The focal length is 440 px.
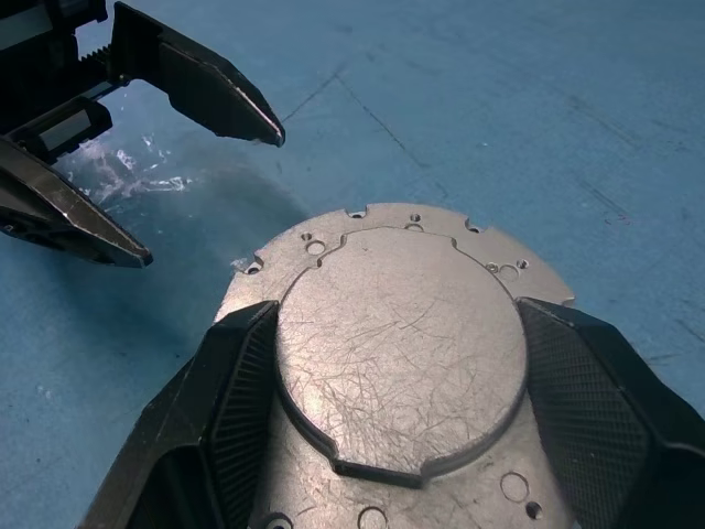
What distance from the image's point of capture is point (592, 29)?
9.67 inches

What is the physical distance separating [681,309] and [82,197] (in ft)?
0.60

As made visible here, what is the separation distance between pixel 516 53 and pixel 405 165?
11.0 cm

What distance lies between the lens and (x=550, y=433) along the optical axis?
83 millimetres

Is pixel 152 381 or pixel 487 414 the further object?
pixel 152 381

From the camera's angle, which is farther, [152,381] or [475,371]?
[152,381]

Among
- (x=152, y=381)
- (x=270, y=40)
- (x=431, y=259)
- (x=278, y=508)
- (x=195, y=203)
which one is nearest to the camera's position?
(x=278, y=508)

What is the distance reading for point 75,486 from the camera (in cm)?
12.2

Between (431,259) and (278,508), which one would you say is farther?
(431,259)

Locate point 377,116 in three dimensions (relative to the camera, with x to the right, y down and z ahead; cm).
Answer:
(1.4, -7.4, 21.4)

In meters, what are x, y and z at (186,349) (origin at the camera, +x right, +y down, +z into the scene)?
(-0.054, 0.029, 0.146)

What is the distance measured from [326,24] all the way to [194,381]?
0.27m

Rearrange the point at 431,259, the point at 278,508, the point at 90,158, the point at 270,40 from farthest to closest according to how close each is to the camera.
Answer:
the point at 270,40, the point at 90,158, the point at 431,259, the point at 278,508

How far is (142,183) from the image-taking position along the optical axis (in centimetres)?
19.7

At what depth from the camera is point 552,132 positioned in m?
0.20

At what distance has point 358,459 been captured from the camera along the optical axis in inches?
3.07

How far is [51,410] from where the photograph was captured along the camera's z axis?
0.14 m

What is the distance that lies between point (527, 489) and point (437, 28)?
0.26 meters

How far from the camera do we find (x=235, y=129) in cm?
15.0

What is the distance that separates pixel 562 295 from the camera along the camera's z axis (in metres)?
0.11

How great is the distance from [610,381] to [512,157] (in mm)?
141

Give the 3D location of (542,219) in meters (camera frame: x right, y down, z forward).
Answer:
(0.075, -0.018, 0.167)

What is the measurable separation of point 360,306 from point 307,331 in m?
0.01
